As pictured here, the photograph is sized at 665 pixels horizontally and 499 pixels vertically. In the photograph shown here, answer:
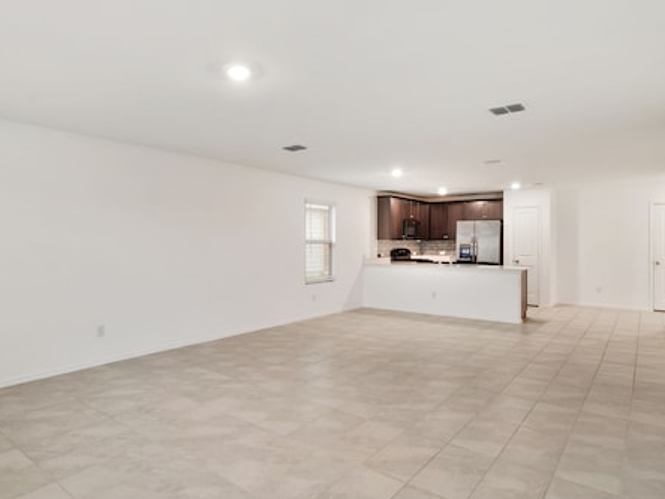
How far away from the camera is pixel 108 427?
123 inches

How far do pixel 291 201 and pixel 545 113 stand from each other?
13.7 ft

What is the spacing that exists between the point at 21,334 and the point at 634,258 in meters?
9.92

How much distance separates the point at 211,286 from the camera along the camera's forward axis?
587 centimetres

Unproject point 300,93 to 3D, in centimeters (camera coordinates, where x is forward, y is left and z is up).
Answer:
(325, 24, 114)

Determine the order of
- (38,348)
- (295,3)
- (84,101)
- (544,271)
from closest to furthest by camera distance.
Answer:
(295,3), (84,101), (38,348), (544,271)

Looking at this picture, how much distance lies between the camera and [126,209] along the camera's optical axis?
487 centimetres

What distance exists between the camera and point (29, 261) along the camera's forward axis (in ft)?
13.4

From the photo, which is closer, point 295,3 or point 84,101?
point 295,3

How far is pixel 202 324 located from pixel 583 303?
7.68 m

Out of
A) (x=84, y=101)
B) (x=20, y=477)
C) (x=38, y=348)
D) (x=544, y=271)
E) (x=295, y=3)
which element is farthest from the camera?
(x=544, y=271)

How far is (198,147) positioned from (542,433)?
427 cm

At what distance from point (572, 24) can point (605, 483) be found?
2.44 m

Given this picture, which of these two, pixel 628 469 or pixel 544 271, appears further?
pixel 544 271

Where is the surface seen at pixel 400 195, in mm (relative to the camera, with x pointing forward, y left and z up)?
(9794, -1456, 1180)

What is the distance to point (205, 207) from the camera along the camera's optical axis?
227 inches

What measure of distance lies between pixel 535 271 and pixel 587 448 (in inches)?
263

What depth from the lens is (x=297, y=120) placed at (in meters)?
3.98

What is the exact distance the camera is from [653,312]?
28.2ft

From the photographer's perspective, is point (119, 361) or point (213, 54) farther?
point (119, 361)

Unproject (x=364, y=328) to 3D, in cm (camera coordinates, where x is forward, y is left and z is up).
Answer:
(681, -47, -119)

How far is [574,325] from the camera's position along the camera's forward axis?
7.24 m

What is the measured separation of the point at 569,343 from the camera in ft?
19.7
